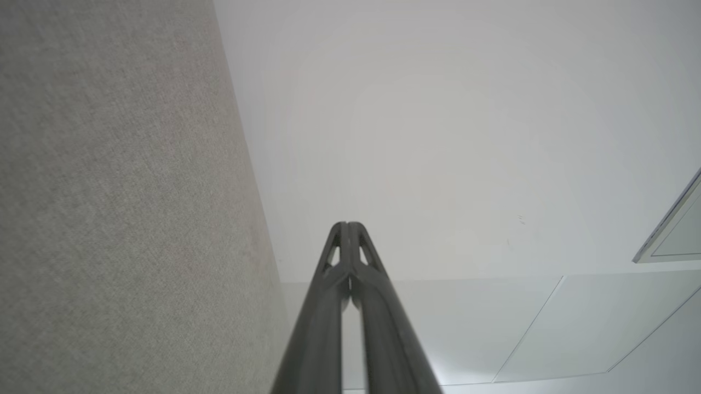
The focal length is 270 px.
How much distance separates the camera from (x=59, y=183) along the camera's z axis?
0.412ft

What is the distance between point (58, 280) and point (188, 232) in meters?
0.09

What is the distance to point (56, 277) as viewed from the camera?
12.3 centimetres

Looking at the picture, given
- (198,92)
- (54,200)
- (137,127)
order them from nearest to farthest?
(54,200) → (137,127) → (198,92)

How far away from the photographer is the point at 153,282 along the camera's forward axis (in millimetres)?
179

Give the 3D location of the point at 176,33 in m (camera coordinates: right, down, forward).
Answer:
(-0.146, -0.132, 0.217)

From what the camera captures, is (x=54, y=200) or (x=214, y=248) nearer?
(x=54, y=200)

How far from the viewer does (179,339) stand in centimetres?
20.1

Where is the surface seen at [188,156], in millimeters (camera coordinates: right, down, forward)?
(-135, -29, 221)

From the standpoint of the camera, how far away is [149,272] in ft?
0.58

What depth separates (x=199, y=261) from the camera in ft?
0.74

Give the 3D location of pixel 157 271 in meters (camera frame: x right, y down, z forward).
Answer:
(-0.135, 0.057, 0.183)

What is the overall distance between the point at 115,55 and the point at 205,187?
117 mm

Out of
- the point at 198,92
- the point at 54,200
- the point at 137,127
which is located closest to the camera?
the point at 54,200

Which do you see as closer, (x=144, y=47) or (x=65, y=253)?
(x=65, y=253)

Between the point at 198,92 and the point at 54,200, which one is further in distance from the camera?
the point at 198,92

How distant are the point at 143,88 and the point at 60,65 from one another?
2.09 inches

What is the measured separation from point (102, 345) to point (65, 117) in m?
0.13

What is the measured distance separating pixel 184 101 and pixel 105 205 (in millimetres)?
111

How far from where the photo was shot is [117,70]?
159mm

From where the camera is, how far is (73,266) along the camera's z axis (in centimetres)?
13.1

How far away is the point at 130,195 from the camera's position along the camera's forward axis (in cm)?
16.5
